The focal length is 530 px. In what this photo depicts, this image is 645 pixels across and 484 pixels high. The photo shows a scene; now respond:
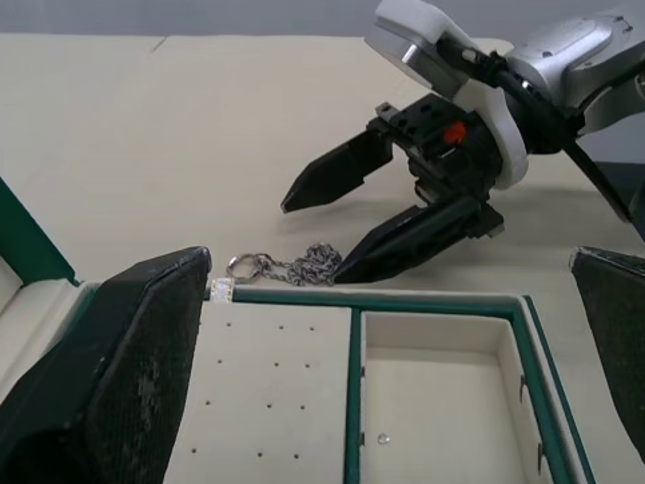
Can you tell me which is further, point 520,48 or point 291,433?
point 520,48

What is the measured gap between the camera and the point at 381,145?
0.298m

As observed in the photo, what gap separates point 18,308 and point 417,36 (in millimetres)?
186

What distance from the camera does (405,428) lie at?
206mm

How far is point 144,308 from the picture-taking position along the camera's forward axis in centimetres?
7.3

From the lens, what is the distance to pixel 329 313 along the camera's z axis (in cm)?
21.7

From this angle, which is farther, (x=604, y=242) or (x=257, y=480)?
(x=604, y=242)

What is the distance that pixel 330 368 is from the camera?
0.651ft

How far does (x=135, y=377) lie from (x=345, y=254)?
220 millimetres

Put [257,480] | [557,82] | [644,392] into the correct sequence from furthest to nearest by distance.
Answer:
[557,82]
[257,480]
[644,392]

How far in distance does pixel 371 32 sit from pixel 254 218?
135 millimetres

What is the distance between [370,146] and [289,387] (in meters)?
0.155

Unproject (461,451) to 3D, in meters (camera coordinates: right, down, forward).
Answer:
(0.052, 0.078, 0.198)

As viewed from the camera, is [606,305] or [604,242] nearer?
[606,305]

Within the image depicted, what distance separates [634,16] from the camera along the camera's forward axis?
0.807 ft

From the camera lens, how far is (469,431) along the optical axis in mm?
204

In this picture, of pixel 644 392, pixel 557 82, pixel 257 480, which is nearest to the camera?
pixel 644 392

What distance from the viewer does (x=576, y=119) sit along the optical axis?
257mm

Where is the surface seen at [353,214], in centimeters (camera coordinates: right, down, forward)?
(1.8, -1.6, 31.4)

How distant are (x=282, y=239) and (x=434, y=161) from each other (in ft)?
0.327

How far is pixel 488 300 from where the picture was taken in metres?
0.220

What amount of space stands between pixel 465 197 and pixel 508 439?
106mm

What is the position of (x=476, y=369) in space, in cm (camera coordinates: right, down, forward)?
(6.5, 5.4, 22.4)
